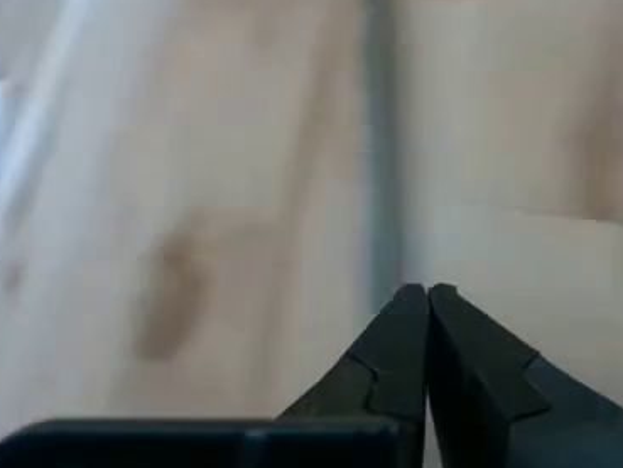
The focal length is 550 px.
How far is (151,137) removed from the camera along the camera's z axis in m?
0.165

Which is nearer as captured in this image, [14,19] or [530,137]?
[530,137]

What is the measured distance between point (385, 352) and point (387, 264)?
0.065m

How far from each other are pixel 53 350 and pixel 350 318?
7.9 centimetres

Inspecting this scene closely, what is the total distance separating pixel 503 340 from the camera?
0.250 ft

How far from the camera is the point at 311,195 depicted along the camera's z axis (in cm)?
14.8

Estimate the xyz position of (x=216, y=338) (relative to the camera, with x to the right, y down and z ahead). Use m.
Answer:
(-0.023, 0.026, 0.144)

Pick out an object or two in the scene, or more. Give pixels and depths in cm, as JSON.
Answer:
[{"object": "pencil", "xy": [380, 147], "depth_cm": 14.7}]

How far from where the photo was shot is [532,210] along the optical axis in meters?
0.133

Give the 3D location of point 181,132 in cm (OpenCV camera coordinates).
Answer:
(-3.7, -2.9, 16.4)

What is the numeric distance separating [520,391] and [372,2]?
13.2 centimetres

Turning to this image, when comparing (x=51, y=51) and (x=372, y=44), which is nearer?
(x=372, y=44)

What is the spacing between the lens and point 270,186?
5.98 inches

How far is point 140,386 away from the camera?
145mm

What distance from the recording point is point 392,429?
35 millimetres

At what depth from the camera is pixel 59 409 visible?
5.85 inches

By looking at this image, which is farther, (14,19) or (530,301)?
(14,19)

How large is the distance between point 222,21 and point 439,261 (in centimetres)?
10.1
